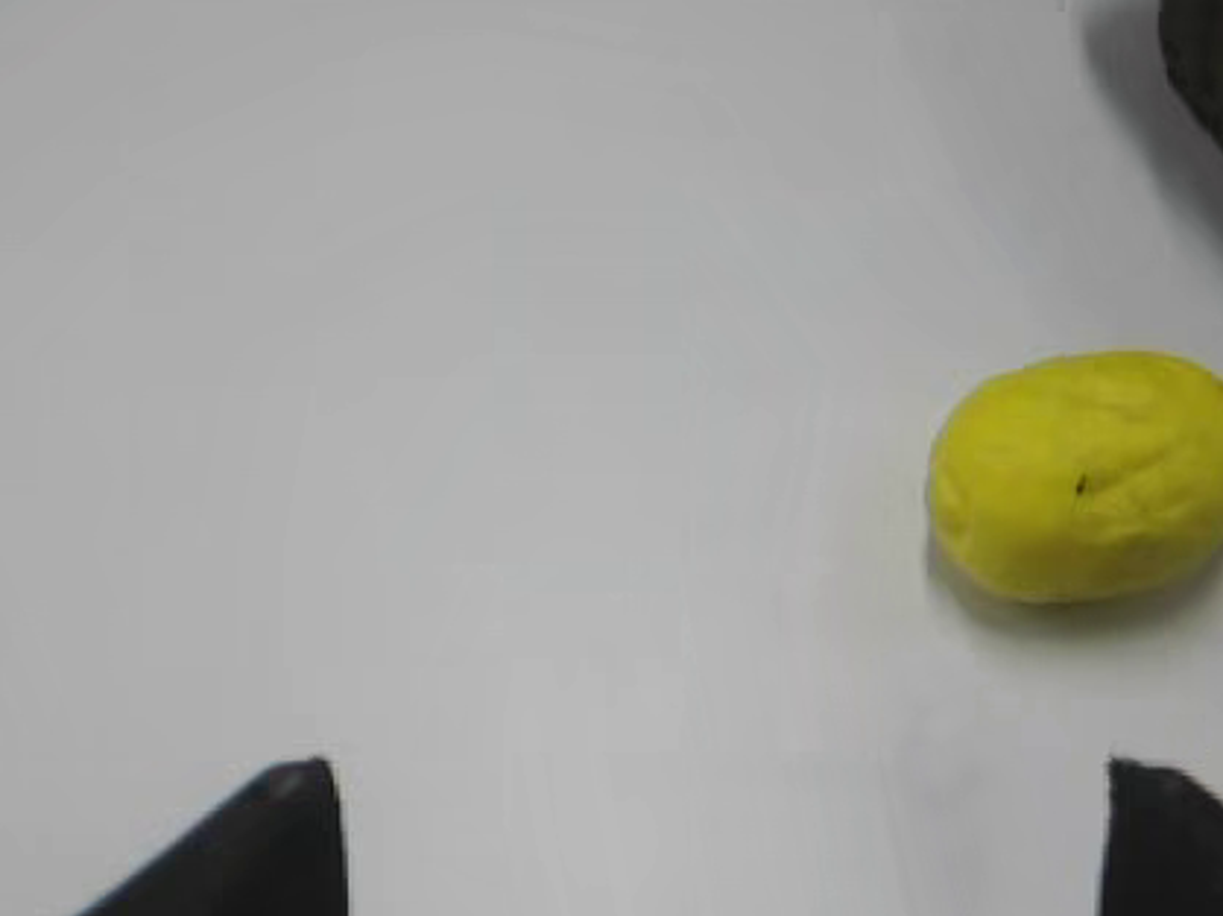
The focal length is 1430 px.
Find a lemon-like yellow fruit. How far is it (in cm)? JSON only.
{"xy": [1092, 475], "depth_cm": 33.6}
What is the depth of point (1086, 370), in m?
0.35
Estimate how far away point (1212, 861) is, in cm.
9.9
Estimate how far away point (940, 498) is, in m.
0.36
